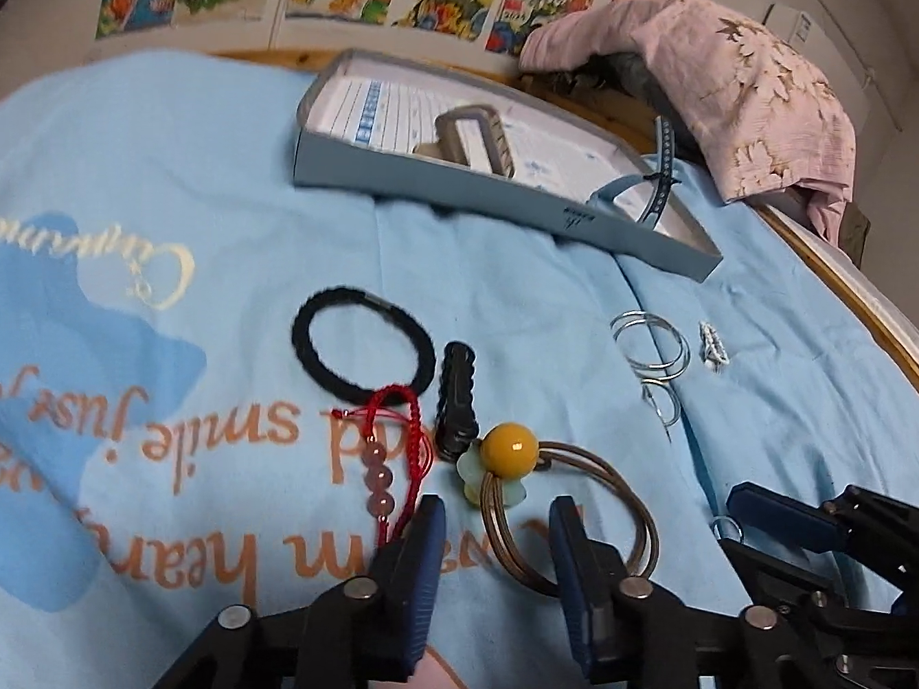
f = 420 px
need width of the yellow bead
1.8 cm
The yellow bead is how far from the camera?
12.6 cm
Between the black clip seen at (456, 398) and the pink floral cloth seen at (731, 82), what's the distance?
63.9 cm
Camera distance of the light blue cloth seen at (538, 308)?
20.8 cm
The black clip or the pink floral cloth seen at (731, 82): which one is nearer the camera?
The black clip
